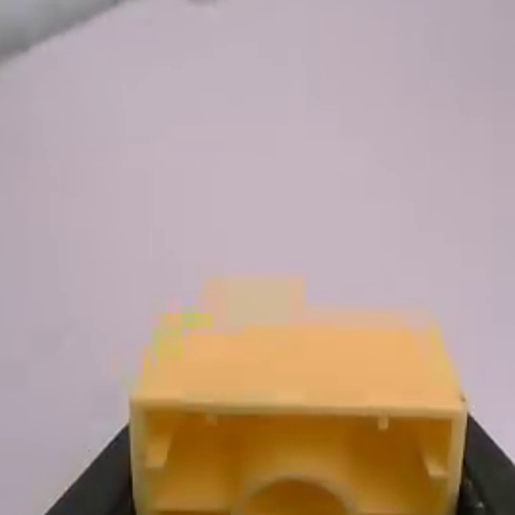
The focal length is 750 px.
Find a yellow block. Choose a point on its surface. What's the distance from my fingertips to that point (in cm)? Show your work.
Where the fingertips would meet: pixel (295, 454), depth ≈ 9.5 cm
Yellow block: pixel (298, 377), depth ≈ 7.3 cm
Ahead = object depth - fingertip depth = 7.3 - 9.5 = -2.2 cm
Right of the fingertips ≈ 0.0 cm
Down from the fingertips ≈ -1.5 cm
Straight-line distance = sqrt(ahead^2 + right^2 + down^2) = sqrt((-2.2)^2 + 0.0^2 + (-1.5)^2) = 2.7 cm
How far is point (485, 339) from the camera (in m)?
0.342
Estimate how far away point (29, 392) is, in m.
0.330
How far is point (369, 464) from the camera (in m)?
0.075
